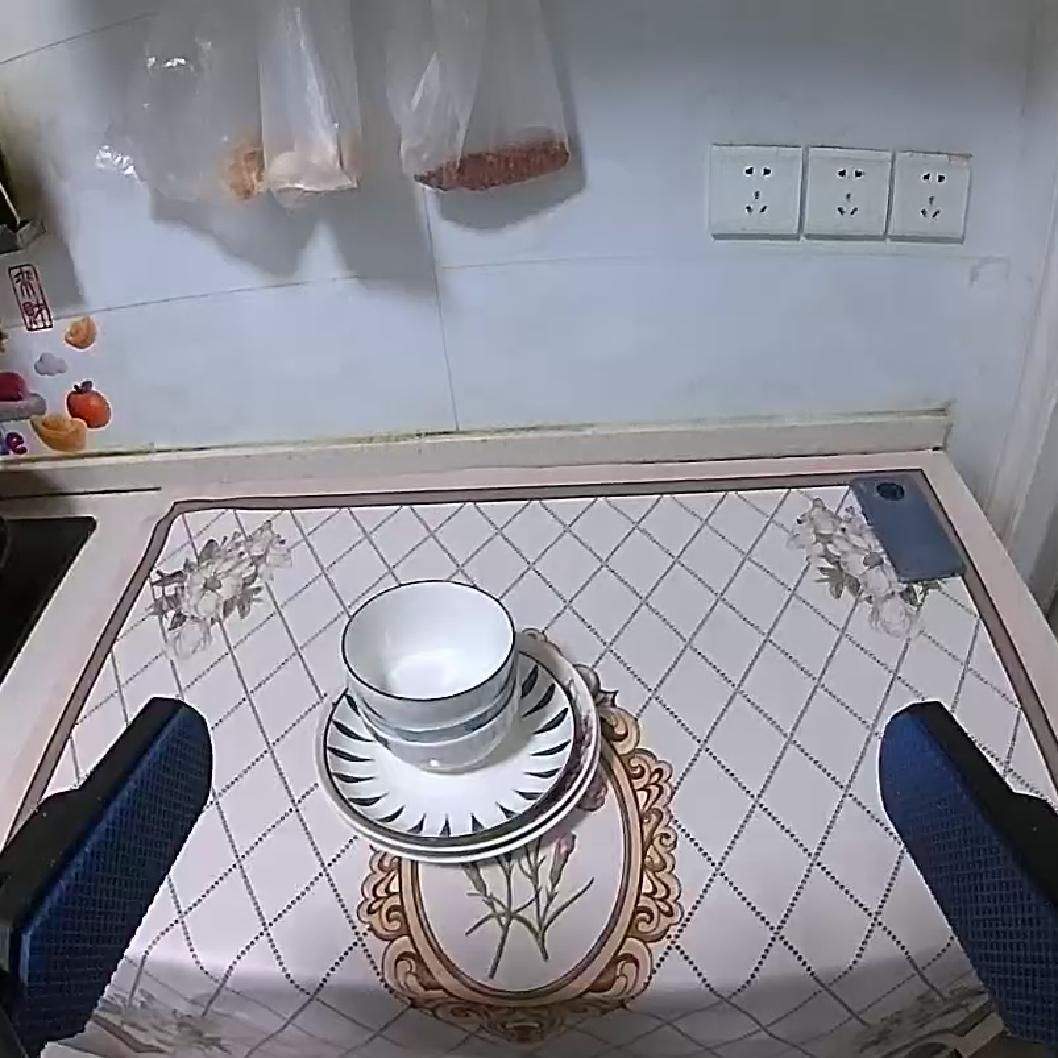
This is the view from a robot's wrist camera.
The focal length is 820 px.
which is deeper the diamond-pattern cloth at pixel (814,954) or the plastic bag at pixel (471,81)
plastic bag
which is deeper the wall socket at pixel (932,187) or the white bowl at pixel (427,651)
wall socket
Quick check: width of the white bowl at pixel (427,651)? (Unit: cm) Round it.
12
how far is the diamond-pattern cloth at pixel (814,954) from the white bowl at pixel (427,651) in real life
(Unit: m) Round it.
0.35
